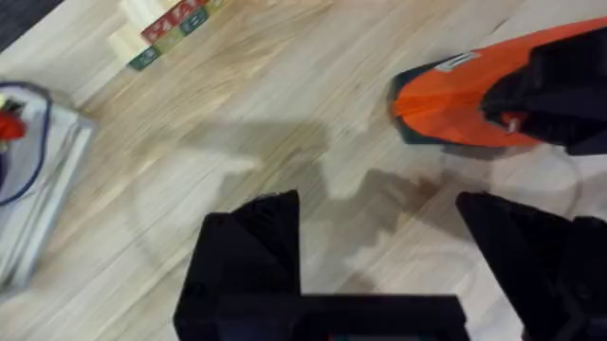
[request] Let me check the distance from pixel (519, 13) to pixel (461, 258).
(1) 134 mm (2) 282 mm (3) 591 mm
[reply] 2
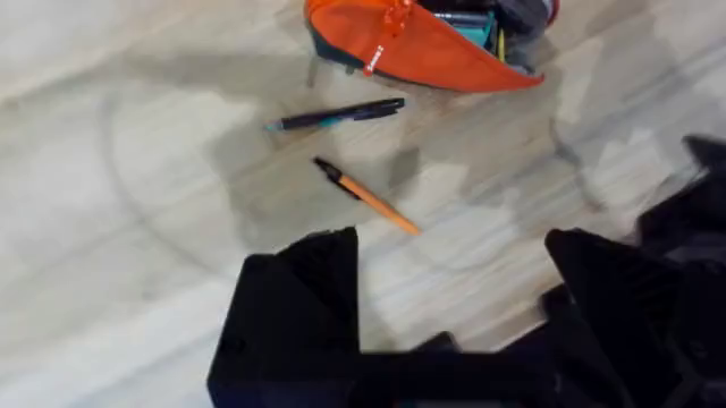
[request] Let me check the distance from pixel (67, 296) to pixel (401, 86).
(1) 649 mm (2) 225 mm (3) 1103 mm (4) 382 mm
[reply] 4
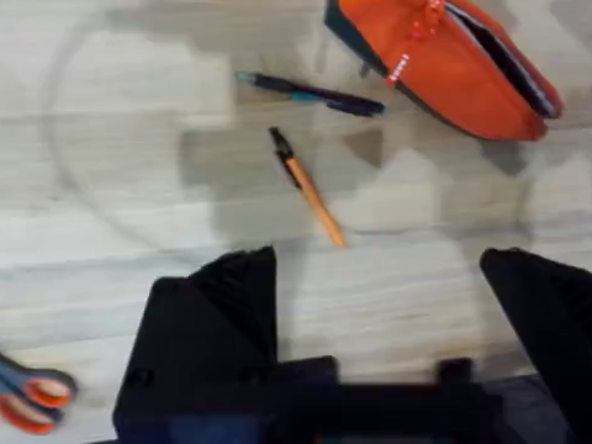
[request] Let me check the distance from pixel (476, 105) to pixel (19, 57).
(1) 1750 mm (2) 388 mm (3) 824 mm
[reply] 2
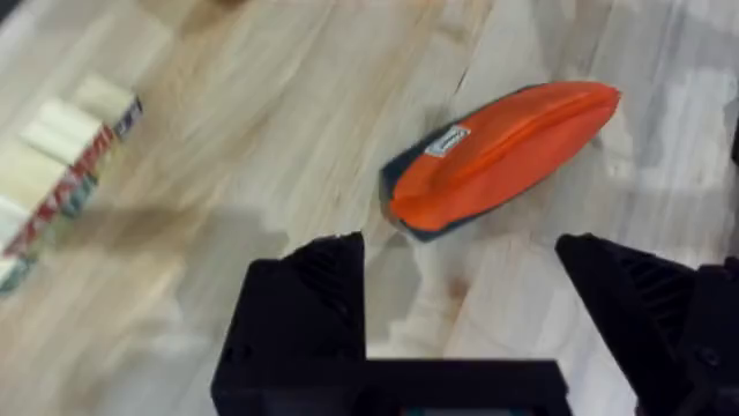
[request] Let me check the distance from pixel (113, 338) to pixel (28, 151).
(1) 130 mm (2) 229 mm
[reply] 1
